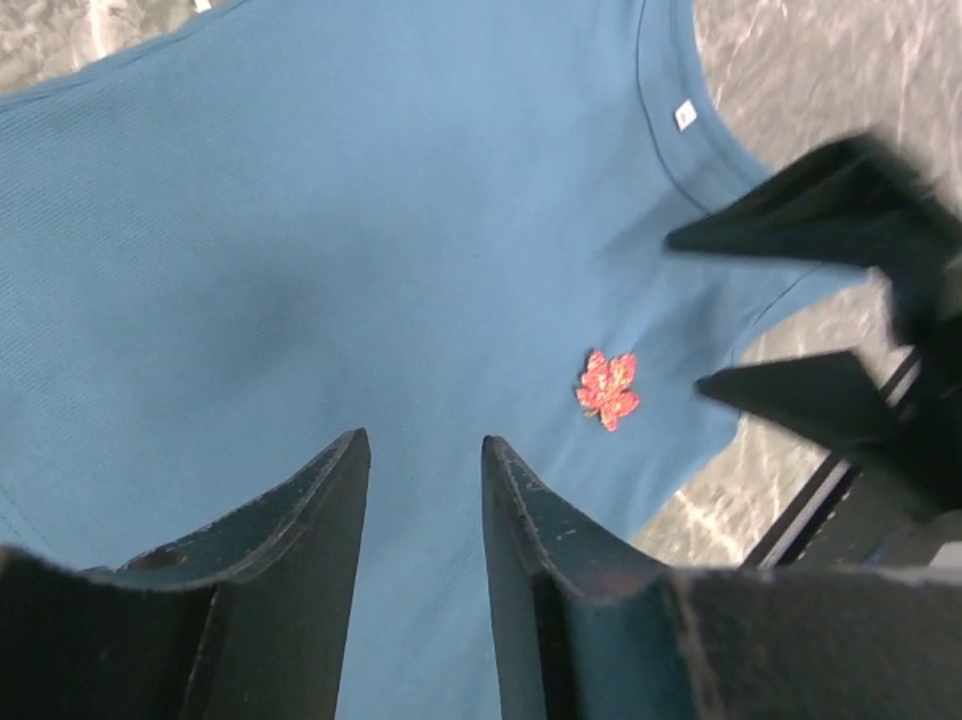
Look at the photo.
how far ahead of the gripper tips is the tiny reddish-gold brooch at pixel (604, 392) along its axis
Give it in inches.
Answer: 5.2 inches.
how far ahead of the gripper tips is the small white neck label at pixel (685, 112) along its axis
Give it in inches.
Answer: 10.8 inches.
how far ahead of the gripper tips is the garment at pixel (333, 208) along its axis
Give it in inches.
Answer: 5.9 inches.
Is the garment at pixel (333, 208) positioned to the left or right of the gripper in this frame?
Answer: For the garment at pixel (333, 208), it's left.
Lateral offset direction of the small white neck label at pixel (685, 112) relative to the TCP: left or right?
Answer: Right, no doubt.
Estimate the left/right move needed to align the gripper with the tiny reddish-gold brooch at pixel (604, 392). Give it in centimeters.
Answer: 9.1 centimeters to the right.
